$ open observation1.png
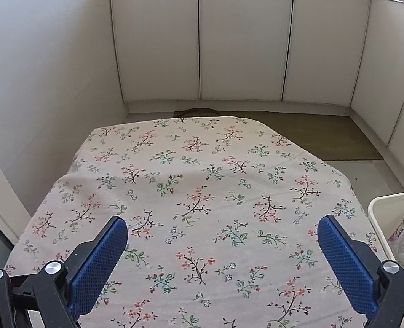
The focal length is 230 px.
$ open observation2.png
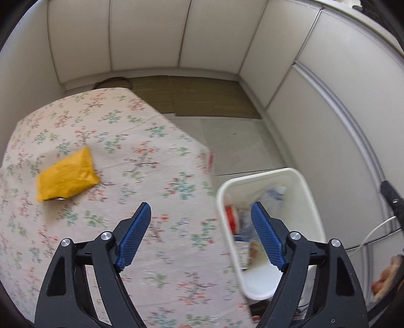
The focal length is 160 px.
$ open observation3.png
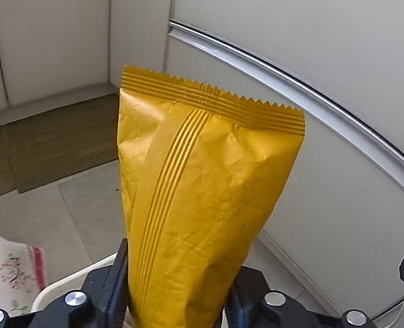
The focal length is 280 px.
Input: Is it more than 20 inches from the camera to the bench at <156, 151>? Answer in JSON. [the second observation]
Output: {"answer": false}
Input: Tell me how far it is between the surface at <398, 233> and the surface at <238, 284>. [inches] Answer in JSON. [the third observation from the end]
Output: {"answer_in": 16.0}
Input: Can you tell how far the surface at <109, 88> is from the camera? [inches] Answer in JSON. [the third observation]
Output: {"answer_in": 41.2}
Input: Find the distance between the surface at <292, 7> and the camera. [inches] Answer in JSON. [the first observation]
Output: {"answer_in": 30.3}
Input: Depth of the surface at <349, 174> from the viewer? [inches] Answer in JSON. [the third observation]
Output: {"answer_in": 14.8}
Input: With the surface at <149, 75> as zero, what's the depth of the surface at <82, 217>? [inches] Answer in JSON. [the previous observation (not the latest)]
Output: {"answer_in": -24.7}
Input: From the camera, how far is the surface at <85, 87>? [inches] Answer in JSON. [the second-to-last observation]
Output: {"answer_in": 27.2}
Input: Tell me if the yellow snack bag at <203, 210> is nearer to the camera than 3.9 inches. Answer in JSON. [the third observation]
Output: {"answer": true}
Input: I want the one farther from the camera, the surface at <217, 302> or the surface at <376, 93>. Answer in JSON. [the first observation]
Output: {"answer": "surface at <376, 93>"}
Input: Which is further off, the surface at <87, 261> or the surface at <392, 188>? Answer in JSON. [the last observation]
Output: {"answer": "surface at <87, 261>"}
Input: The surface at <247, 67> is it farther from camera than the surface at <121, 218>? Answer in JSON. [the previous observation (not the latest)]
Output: {"answer": true}
